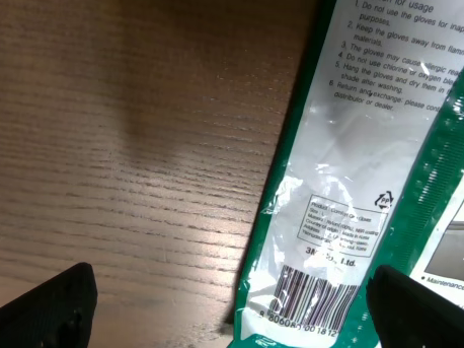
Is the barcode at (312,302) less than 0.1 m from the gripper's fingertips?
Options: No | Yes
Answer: Yes
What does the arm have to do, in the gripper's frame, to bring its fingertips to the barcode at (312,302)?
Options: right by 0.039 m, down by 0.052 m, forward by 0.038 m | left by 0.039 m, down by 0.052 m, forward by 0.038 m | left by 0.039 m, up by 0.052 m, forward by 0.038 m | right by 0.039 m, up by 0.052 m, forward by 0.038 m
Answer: right by 0.039 m, down by 0.052 m, forward by 0.038 m
